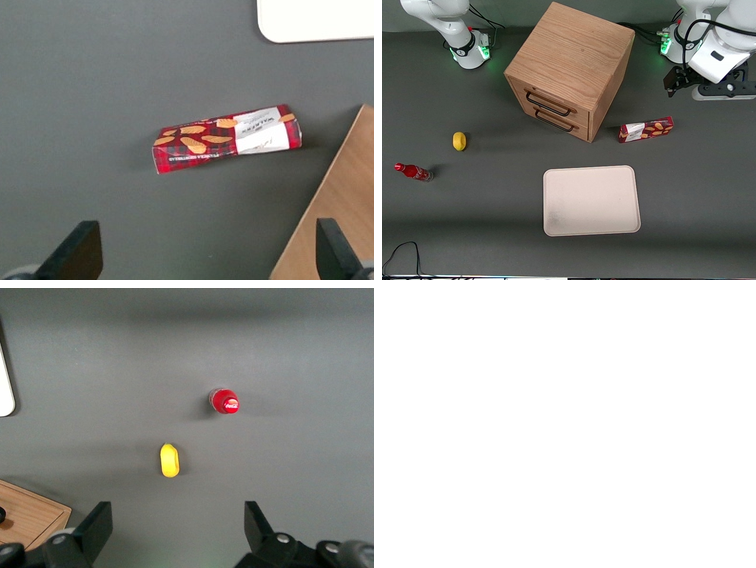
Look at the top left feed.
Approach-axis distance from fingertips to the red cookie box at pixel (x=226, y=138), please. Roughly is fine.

15 in along the approach axis.

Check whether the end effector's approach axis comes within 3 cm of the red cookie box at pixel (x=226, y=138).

No.

